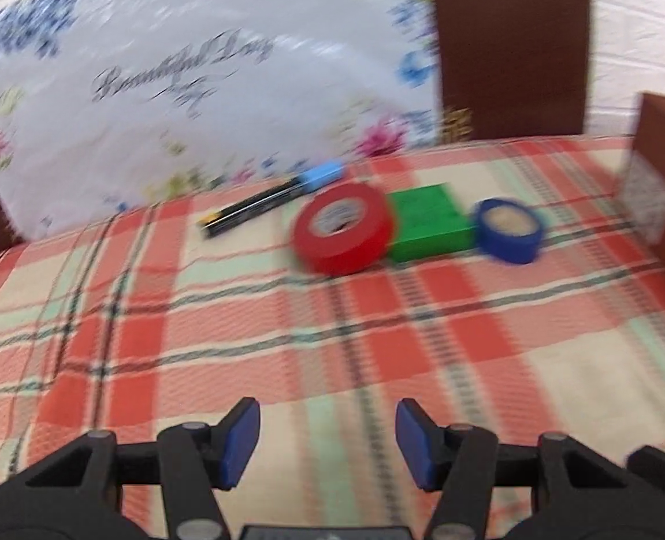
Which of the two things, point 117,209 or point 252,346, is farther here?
point 117,209

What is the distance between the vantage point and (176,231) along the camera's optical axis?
339mm

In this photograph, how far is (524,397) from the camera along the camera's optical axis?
19.3cm

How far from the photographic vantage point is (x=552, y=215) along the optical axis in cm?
31.1

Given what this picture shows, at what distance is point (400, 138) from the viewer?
423 mm

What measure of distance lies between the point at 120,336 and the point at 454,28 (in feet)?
1.29

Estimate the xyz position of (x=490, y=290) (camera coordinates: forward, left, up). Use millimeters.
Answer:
(254, -98, -11)

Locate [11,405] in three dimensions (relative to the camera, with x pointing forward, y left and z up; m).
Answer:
(0.213, 0.210, -0.083)

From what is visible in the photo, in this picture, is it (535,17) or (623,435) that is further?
(535,17)

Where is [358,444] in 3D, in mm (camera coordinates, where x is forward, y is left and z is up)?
(184, -12, -79)

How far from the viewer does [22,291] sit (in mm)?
307

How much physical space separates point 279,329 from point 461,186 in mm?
204

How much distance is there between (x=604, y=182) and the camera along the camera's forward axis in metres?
0.34

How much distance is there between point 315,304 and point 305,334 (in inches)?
0.94

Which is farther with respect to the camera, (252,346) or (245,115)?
(245,115)

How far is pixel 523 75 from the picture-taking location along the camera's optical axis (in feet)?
1.31

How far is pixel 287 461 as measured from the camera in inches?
7.09

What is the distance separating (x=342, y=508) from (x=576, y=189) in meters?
0.33

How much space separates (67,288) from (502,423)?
32.0cm

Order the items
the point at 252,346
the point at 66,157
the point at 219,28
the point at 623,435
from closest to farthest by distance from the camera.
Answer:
the point at 623,435 → the point at 252,346 → the point at 219,28 → the point at 66,157

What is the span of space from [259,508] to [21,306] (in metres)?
0.27

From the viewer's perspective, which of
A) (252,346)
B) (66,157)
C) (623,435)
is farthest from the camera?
(66,157)

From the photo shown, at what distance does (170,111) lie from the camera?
1.183ft
